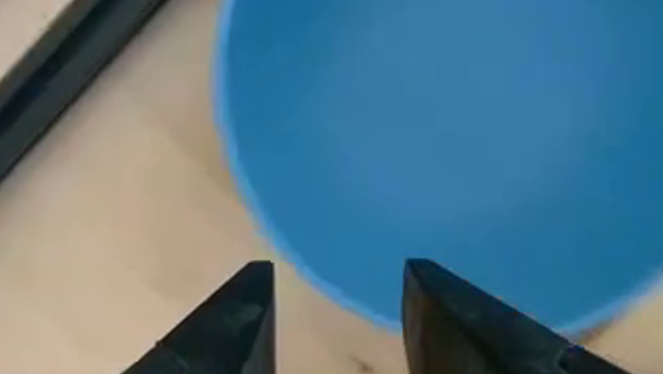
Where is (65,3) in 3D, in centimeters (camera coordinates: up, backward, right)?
(6.4, -22.6, -9.4)

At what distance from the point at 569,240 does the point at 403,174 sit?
57mm

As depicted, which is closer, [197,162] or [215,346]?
[215,346]

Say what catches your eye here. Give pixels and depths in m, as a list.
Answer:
- bright blue bowl (498, 46): 0.231 m

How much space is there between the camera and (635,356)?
27.6 cm

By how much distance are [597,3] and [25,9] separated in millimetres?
190

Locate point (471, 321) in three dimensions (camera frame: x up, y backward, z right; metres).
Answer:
(-0.016, -0.082, 0.017)

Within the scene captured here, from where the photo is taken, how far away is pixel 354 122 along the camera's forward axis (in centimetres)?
23.2

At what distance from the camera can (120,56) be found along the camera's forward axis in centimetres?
23.7

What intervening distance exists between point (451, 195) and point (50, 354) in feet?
0.53

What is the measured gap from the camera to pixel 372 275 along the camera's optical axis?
0.21 meters

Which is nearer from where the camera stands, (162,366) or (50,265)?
(162,366)

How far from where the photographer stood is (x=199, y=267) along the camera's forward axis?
0.823ft

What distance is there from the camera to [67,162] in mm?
239

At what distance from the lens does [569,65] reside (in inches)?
8.85

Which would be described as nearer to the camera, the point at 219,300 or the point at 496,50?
the point at 219,300

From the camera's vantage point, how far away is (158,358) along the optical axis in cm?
6.9

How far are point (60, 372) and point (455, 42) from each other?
0.19 m
